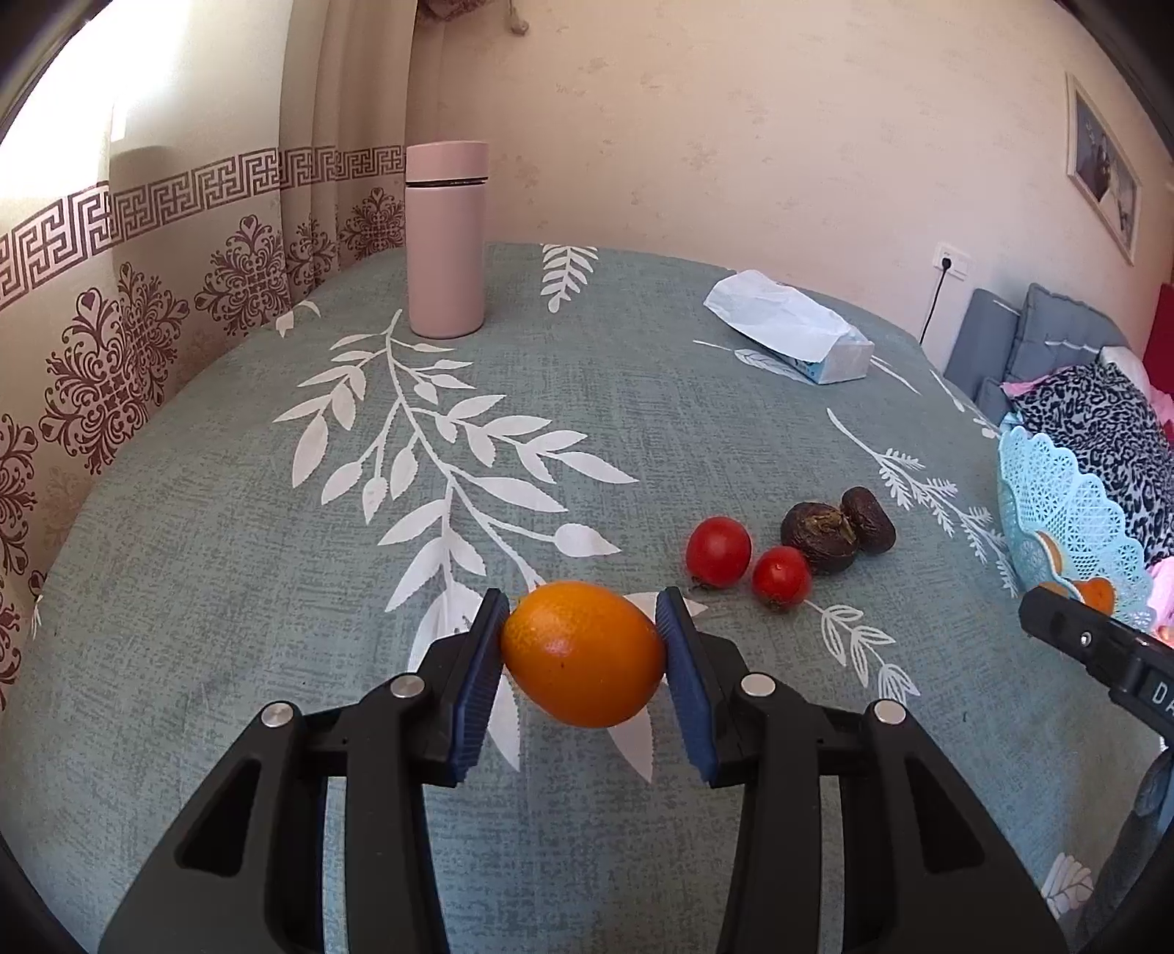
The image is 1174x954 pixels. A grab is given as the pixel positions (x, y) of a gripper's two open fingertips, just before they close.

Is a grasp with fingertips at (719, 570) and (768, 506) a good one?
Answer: No

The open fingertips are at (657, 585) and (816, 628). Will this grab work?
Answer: No

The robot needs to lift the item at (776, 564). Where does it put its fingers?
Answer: [[713, 619], [768, 541]]

